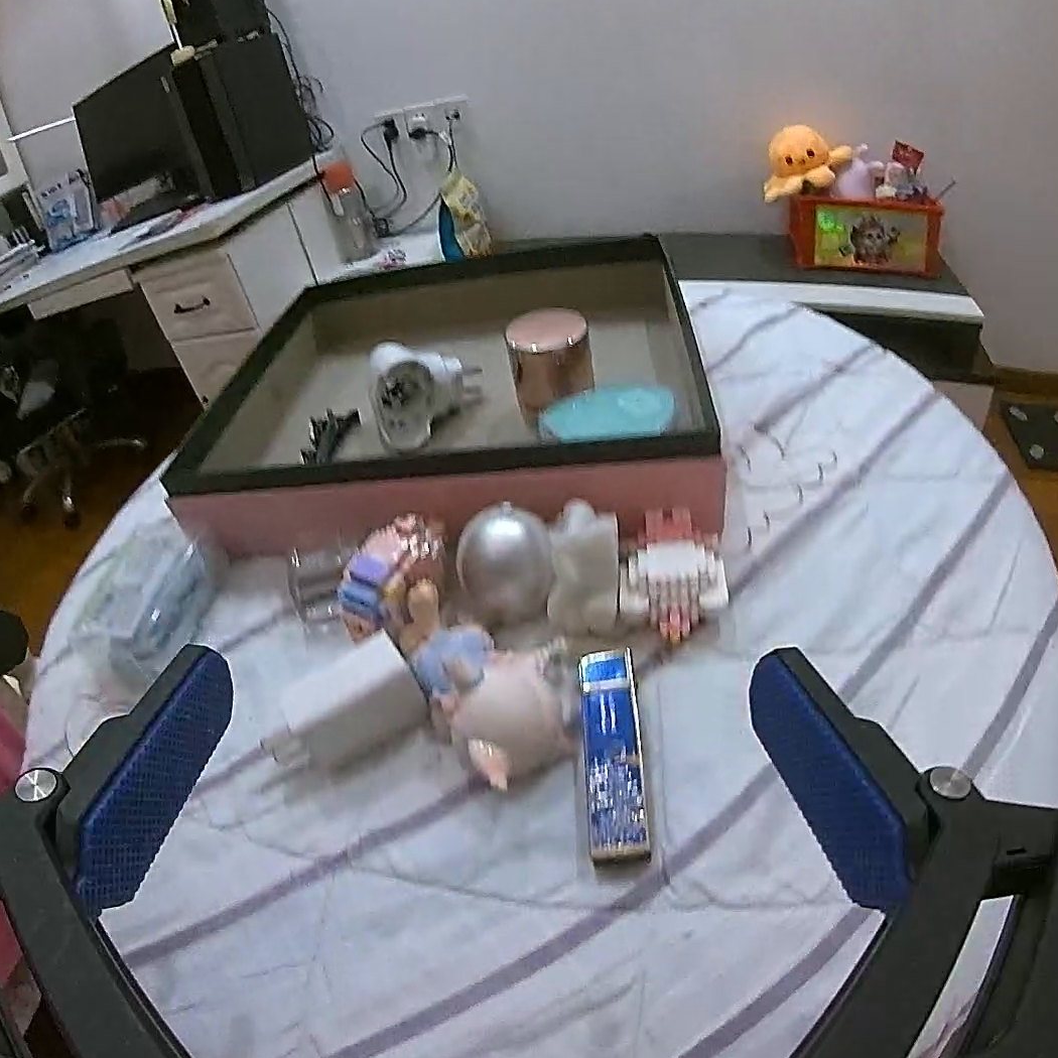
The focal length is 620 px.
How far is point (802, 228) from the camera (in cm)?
106.6
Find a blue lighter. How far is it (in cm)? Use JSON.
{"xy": [616, 755], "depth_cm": 19.2}
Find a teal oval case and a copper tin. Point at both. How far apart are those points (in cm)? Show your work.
Teal oval case: pixel (606, 412), depth ≈ 29.3 cm
Copper tin: pixel (550, 357), depth ≈ 32.5 cm
Offset across the image ≈ 4.0 cm
Depth offset = 32.5 − 29.3 = 3.2 cm
Straight-line distance = √(offset across the image² + depth offset²) = √(4.0² + 3.2²) = 5.1 cm
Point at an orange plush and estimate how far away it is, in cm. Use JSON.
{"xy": [802, 155], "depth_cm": 99.8}
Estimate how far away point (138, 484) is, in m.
1.783
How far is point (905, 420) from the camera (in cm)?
29.1
